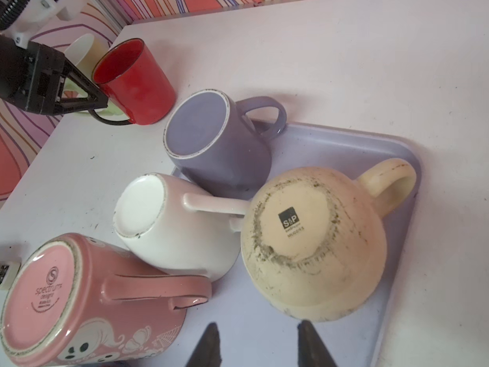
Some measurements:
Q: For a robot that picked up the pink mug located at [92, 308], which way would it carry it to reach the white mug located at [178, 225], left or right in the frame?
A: Right
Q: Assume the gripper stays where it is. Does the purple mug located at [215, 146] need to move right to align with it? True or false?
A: True
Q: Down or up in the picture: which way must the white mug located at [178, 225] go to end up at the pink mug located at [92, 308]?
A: Down
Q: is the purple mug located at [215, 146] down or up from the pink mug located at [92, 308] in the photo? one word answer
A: Up
